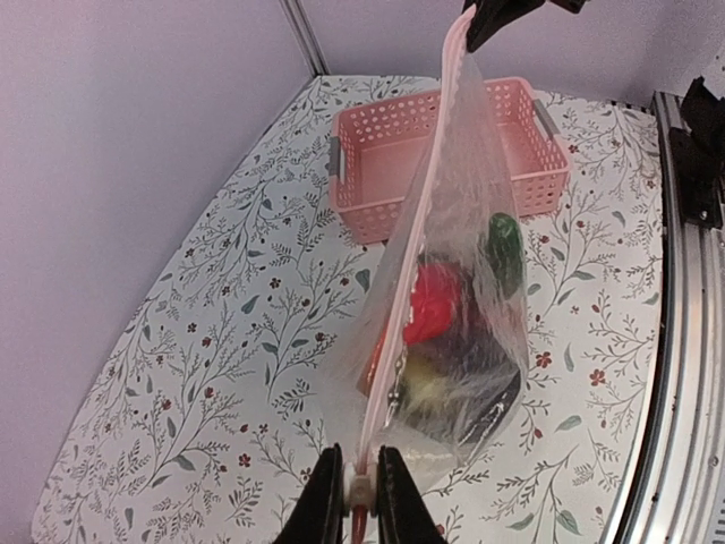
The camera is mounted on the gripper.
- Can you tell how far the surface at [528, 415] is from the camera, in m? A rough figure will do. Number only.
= 0.34
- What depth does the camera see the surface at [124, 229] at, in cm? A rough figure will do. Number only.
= 53
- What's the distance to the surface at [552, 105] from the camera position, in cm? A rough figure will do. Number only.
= 56
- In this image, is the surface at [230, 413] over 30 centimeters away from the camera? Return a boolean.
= True
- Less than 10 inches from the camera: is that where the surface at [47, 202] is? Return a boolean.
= False
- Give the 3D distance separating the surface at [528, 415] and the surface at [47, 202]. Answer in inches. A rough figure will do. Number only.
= 25
